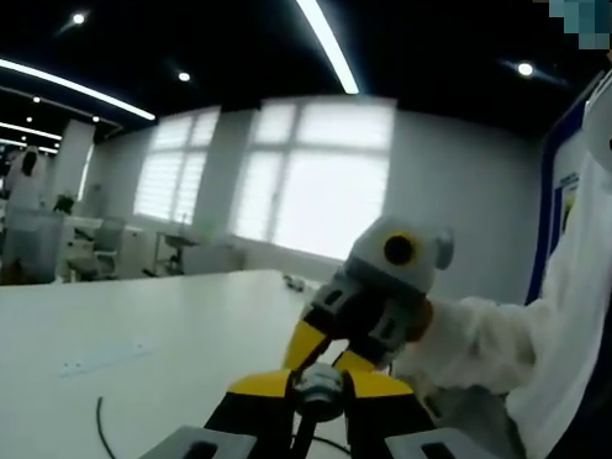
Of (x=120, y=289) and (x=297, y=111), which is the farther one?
(x=297, y=111)

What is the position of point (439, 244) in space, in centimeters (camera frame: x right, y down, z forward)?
(11.3, 1.1, 19.9)

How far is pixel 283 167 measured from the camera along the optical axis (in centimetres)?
276.2

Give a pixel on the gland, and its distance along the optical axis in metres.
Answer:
(320, 381), 0.093 metres

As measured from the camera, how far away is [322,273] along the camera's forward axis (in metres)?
2.515

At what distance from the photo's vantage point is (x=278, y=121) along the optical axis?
2841 millimetres

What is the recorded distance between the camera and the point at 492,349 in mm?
227

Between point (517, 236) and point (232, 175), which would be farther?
point (232, 175)

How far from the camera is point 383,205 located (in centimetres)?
234.6

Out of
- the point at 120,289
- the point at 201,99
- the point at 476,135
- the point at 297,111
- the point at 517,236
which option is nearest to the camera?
the point at 120,289

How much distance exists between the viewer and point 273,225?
2.748 metres

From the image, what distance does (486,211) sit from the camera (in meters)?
1.960

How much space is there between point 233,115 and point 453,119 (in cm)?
259.2

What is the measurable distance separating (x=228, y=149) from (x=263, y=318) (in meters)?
2.592

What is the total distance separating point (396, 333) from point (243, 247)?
2791 millimetres

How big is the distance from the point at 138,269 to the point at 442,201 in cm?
360.0

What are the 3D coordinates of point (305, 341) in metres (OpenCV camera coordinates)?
(-0.001, 0.067, 0.147)

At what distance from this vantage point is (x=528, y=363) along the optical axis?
0.644 ft
